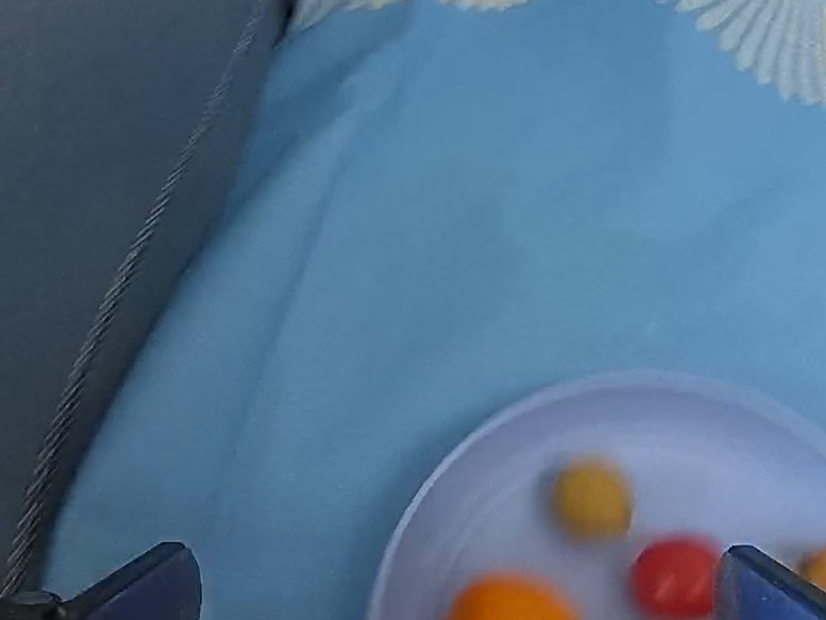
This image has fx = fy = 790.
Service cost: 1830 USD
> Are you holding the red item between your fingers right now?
No, the gripper is open.
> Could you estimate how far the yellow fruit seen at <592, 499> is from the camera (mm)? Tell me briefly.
The depth of the yellow fruit seen at <592, 499> is 256 millimetres.
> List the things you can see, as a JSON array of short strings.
["pale lilac plate", "round yellow item", "rounded orange item", "rounded red item", "blue fabric with white fan-shaped patterns", "dark grey surface", "twisted grey cord", "gripper fingertips"]
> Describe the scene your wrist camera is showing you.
A pale lilac plate rests on blue fabric and holds a few blurry, rounded items in yellow, orange and red. White fan-shaped patterns show on the fabric near the top, and a dark grey surface with a twisted cord runs along the left. Two dark gripper fingertips poke in at the bottom.
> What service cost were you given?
The service cost given is 1830 USD.
